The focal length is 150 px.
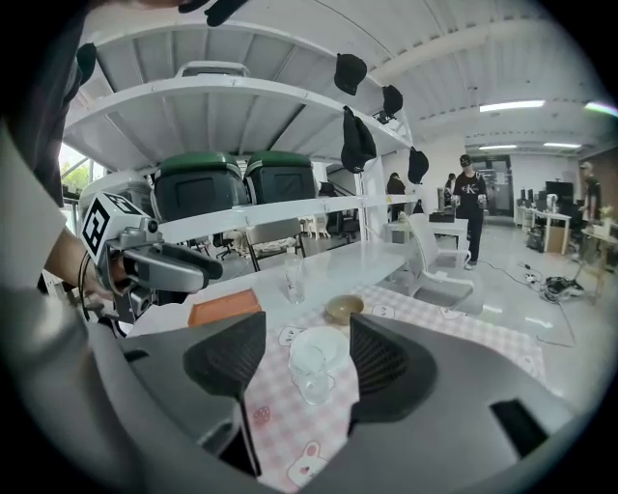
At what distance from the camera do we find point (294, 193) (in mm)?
578

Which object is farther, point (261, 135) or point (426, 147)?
point (426, 147)

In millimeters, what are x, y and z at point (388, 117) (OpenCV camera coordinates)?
(543, -870, 739)

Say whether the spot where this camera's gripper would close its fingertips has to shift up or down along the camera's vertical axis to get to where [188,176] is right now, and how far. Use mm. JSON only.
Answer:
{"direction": "up", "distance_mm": 261}

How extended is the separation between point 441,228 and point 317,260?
1138 millimetres

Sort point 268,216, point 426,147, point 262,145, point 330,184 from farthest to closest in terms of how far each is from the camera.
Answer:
1. point 426,147
2. point 330,184
3. point 262,145
4. point 268,216

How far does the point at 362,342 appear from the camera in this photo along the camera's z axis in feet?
0.238

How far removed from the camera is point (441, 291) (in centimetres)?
67.3

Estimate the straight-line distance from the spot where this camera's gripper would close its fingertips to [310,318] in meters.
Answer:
0.402

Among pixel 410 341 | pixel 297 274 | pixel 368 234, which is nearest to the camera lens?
pixel 410 341

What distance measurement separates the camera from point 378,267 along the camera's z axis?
0.804 m

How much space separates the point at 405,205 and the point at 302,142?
4.288m

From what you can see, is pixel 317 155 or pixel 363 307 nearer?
pixel 363 307

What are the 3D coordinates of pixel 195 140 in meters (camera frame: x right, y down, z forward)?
(-0.557, -0.503, 0.509)

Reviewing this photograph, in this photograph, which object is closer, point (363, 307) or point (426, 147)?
point (363, 307)

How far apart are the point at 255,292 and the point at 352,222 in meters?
1.612

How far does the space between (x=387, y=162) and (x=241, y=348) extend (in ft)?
17.374

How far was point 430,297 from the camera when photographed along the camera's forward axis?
72.5cm

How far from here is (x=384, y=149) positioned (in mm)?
967

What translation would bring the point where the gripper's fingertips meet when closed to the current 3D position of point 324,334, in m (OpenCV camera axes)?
(0.051, 0.213, 0.276)

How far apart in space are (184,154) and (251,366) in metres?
0.578

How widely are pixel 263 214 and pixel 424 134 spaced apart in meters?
5.021

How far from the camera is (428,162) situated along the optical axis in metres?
0.822

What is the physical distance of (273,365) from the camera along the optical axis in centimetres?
29.6

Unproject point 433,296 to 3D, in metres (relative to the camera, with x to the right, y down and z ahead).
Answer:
(0.765, 0.332, 0.714)

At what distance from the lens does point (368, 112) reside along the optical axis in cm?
96.2

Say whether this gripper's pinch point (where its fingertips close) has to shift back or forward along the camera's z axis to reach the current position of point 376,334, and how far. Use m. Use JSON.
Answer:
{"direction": "back", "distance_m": 0.045}
